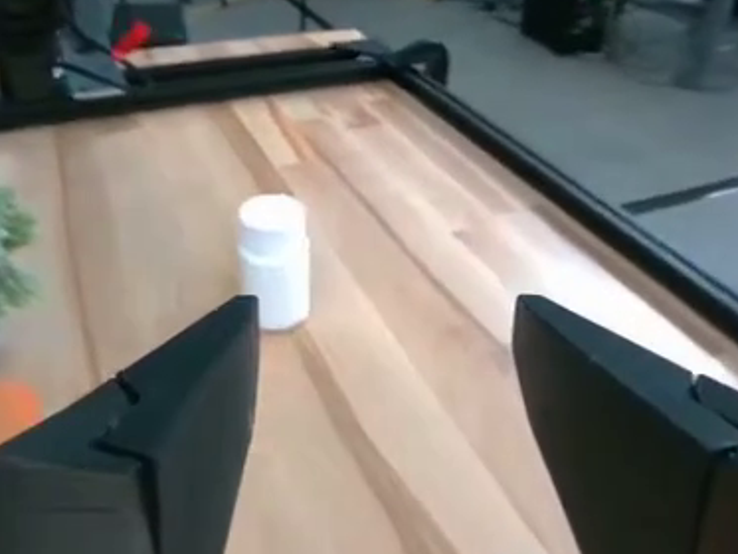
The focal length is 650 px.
Quick check: width of the bottle at x=272, y=212? Tell me briefly.
The breadth of the bottle at x=272, y=212 is about 3.7 cm.
Can u tell how long the bottle at x=272, y=212 is
Tell me briefly.
The estimate for the length of the bottle at x=272, y=212 is 7.8 cm.
